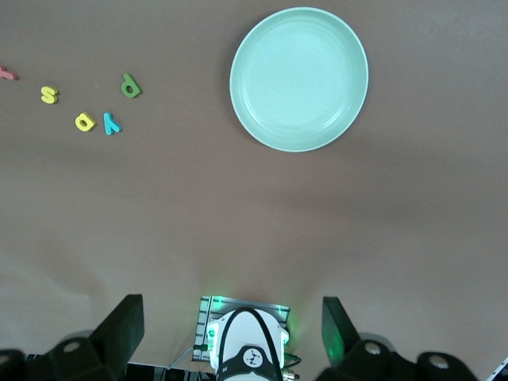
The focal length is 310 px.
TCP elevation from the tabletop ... 36.5 cm
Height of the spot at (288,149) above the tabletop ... 2.1 cm
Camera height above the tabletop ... 48.3 cm
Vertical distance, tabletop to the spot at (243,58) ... 1.8 cm
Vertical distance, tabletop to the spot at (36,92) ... 0.0 cm
